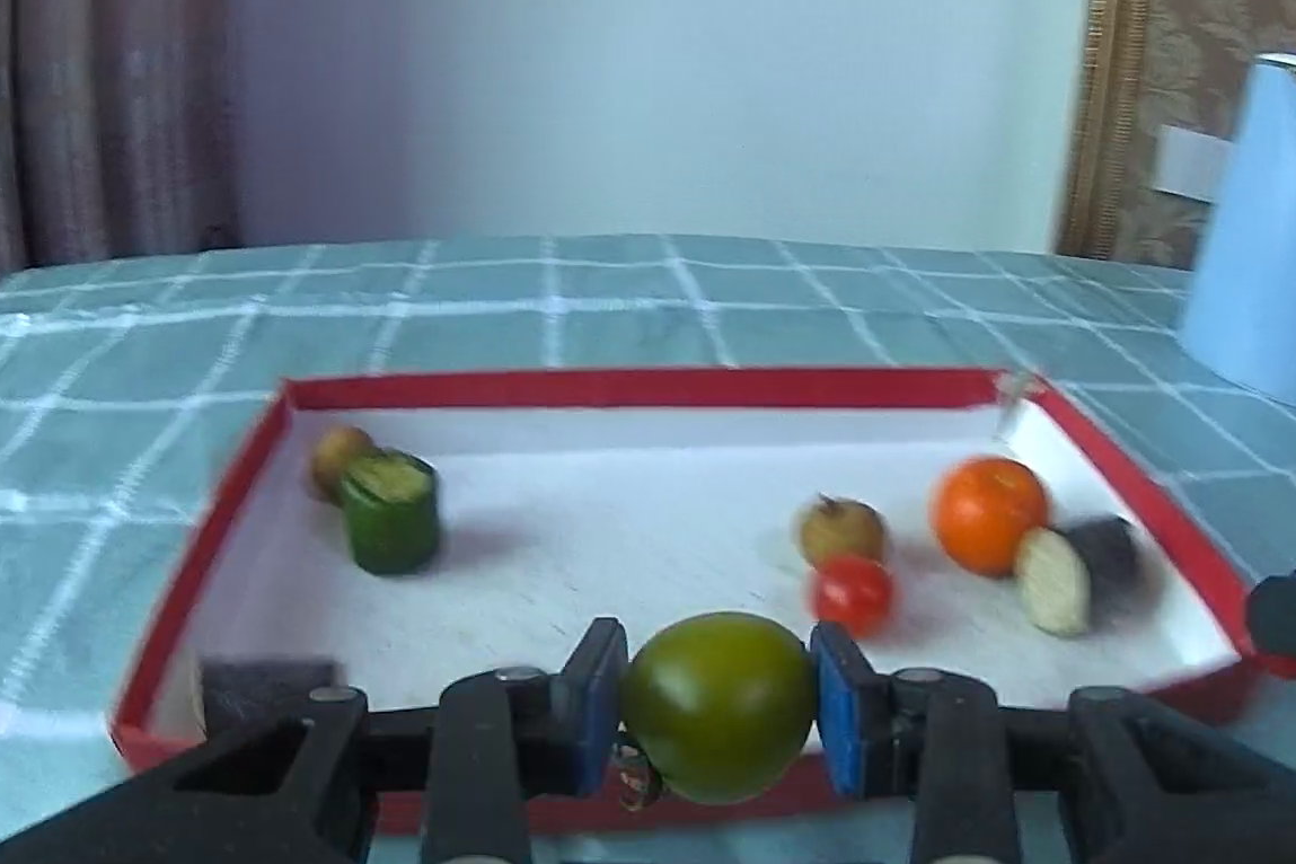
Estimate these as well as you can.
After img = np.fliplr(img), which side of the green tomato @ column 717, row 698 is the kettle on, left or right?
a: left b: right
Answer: a
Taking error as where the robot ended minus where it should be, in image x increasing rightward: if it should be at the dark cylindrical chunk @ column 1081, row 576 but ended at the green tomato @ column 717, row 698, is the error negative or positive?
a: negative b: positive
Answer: a
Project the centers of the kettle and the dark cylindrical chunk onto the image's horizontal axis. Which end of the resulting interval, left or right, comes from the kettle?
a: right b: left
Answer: a
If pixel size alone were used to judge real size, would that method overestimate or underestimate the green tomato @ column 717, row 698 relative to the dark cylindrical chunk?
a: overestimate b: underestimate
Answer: a
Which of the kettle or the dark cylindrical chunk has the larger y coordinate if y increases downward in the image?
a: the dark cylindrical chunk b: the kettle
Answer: a
